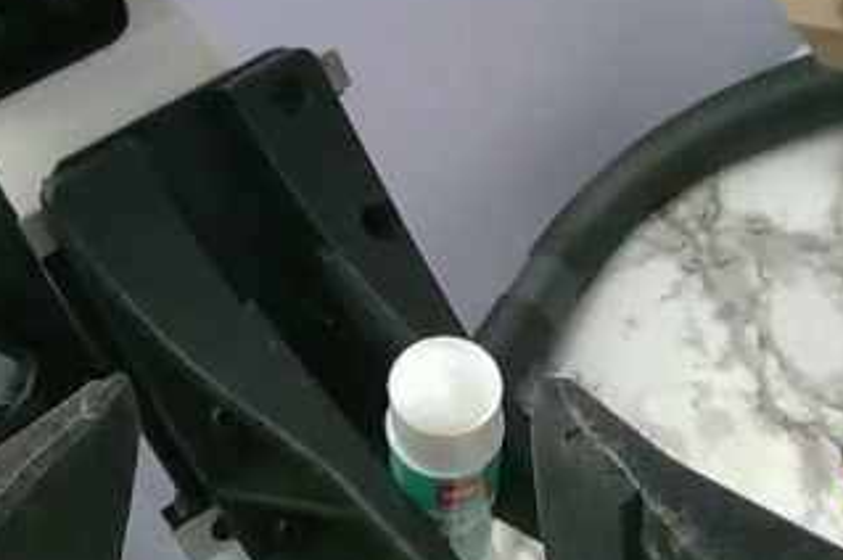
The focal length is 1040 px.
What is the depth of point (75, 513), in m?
0.114
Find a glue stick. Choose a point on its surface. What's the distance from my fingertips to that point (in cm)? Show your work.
Where the fingertips would meet: pixel (332, 399), depth ≈ 14.9 cm
Glue stick: pixel (445, 421), depth ≈ 15.7 cm
Forward = object depth - fingertip depth = 15.7 - 14.9 = 0.8 cm
Right of the fingertips ≈ 1.7 cm
Down from the fingertips ≈ 0.4 cm
Distance = √(forward² + right² + down²) = √(0.8² + 1.7² + 0.4²) = 1.9 cm
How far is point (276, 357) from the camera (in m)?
0.192
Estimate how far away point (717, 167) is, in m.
0.702
